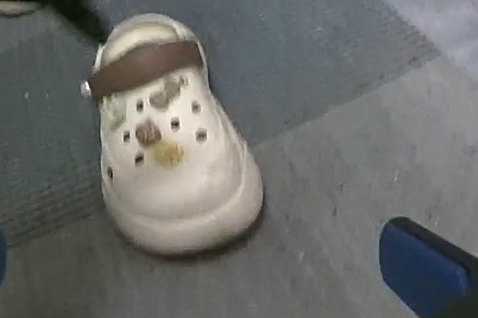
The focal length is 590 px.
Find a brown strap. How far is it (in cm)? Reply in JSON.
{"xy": [146, 64], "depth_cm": 44.8}
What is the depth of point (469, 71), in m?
0.483
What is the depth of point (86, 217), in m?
0.477
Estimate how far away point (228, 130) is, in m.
0.420
